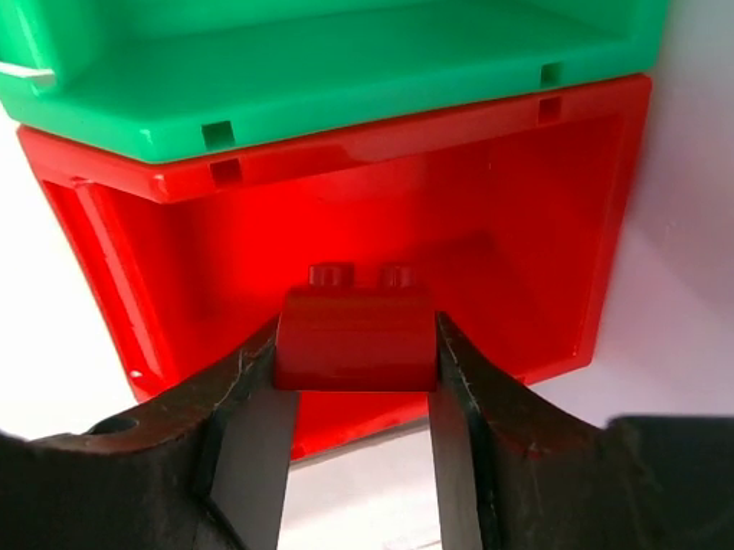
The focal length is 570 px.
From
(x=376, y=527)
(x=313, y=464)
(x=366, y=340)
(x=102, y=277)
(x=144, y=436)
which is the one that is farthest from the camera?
(x=376, y=527)

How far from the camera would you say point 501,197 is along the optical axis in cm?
23.5

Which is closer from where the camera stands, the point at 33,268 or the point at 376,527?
the point at 33,268

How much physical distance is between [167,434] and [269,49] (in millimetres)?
123

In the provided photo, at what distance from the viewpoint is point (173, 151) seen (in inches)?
5.06

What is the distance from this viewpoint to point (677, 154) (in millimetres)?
159

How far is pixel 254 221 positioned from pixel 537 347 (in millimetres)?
123

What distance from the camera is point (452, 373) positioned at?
0.12 meters

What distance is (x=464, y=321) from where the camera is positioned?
23.4 centimetres

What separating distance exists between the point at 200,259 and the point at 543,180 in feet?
0.45

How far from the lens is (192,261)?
8.99 inches

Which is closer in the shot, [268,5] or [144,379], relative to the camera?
[268,5]

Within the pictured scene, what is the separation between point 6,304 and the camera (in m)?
0.22

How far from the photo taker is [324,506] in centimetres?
35.1

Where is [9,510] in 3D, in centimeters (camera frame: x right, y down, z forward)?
(-3.0, 2.0, 4.9)

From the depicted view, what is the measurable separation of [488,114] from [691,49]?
5.8 cm

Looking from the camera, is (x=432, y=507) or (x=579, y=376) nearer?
(x=579, y=376)

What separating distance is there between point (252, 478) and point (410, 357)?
0.139 feet

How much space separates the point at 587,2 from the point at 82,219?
0.16 m

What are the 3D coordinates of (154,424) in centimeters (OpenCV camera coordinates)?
(-3.0, 2.1, 8.1)

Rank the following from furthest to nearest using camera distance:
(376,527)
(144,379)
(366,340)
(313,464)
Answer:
(376,527) > (313,464) > (144,379) > (366,340)

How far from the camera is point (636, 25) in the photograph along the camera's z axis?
146mm

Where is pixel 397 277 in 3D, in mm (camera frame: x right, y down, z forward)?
(8, 0, 146)
